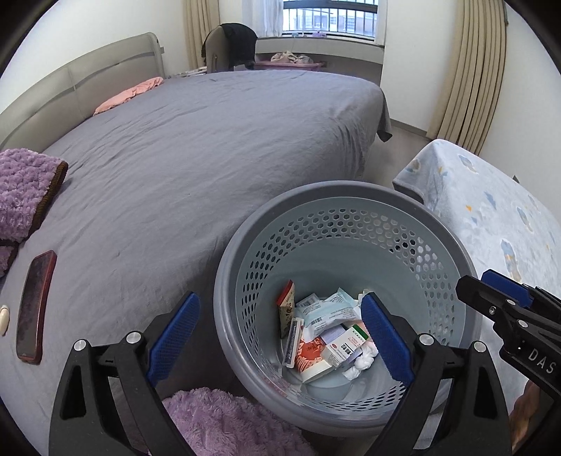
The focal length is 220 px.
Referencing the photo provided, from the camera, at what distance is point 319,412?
0.109 metres

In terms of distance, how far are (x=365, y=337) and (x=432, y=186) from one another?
1.169 ft

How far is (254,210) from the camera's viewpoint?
244 millimetres

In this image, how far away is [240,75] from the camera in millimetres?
912

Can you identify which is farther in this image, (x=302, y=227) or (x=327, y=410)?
(x=302, y=227)

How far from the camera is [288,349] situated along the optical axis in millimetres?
313

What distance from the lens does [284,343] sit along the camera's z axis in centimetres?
32.8

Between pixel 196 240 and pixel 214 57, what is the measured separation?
6.229 feet

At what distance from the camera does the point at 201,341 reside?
0.663 ft

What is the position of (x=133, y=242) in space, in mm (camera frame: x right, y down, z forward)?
(-154, 8, 187)

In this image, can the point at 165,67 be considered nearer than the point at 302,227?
No

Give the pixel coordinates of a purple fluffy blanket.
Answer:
(24,189)

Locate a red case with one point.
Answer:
(35, 305)

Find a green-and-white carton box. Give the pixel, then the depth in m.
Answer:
[345,345], 0.291 m

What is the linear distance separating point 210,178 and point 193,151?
89 millimetres

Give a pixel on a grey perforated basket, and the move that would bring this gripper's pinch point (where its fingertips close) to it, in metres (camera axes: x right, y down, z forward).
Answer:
[350, 196], offset (0.088, -0.084, 0.128)

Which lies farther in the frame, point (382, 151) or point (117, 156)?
point (382, 151)

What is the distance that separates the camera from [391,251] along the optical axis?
0.932ft

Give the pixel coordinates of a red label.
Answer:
[312,357]

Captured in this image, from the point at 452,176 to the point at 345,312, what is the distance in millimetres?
338

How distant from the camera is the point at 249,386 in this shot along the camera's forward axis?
0.393ft

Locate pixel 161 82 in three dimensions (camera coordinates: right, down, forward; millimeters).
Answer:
(-1042, -1332, 1306)

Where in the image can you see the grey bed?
[210, 140]
